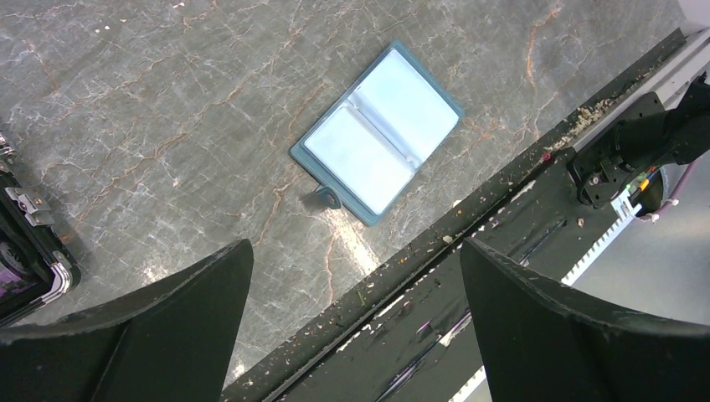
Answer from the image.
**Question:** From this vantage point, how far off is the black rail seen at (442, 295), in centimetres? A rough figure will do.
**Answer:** approximately 36 cm

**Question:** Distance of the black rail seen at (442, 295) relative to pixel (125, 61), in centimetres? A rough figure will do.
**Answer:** approximately 35 cm

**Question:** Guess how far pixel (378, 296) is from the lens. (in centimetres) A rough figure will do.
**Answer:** approximately 35 cm

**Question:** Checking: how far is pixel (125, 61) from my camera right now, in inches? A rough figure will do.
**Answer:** approximately 11 in

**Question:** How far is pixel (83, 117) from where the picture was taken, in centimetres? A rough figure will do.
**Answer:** approximately 27 cm

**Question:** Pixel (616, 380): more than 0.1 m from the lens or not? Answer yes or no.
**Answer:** no

